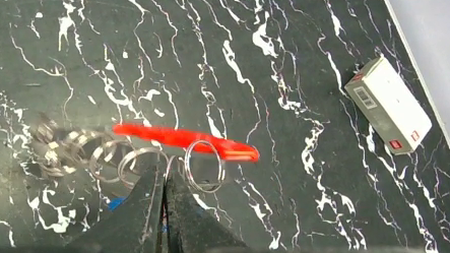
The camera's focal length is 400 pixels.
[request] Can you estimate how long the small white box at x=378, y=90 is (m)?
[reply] Maybe 0.117 meters.
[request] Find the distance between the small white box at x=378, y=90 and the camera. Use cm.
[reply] The depth is 48.7 centimeters.
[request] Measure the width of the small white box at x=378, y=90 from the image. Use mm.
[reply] Around 63 millimeters across.
